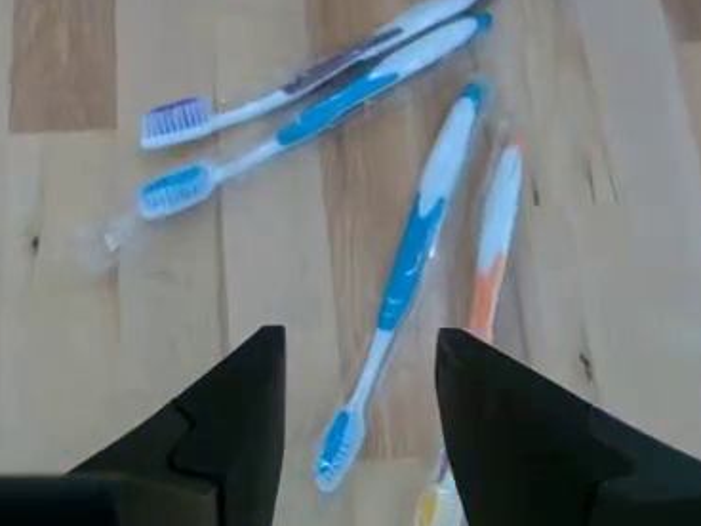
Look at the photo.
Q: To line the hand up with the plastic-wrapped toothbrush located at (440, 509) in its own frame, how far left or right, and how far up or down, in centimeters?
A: 4.2 centimeters right, 12.2 centimeters down
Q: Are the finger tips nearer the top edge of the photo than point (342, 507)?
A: yes
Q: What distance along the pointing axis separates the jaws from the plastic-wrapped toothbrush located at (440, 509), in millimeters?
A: 90 millimeters
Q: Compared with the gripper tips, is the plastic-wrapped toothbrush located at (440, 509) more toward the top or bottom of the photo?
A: bottom
